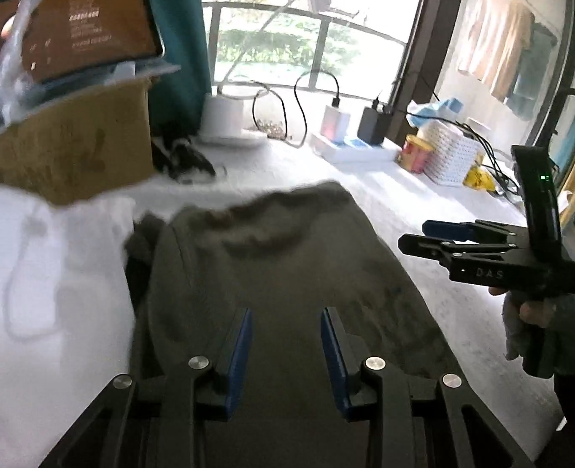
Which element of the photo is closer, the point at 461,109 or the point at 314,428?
the point at 314,428

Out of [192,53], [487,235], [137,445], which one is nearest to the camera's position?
[137,445]

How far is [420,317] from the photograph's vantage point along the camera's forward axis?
0.687ft

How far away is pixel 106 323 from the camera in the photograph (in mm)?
132

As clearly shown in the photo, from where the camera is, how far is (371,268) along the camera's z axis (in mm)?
233

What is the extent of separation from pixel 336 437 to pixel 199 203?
242 mm

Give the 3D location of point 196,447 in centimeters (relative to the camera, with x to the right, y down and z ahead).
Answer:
(-2.1, 4.8, 4.1)

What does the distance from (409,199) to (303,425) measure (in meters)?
0.340

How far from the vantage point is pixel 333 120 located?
0.404m

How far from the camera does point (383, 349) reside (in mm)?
182

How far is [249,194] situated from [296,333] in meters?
0.165

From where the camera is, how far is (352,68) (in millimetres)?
1716

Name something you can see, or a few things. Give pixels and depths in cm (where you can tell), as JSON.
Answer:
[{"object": "dark olive-grey garment", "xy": [272, 265], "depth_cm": 21.5}, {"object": "white cloth", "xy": [28, 274]}, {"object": "white table", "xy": [373, 197], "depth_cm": 34.7}]

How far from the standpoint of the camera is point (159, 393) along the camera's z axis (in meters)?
0.061

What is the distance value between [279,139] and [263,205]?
0.199m

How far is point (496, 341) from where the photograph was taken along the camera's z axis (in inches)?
8.25

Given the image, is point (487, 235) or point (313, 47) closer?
point (487, 235)

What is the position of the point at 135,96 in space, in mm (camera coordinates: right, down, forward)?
(-137, -126, 182)
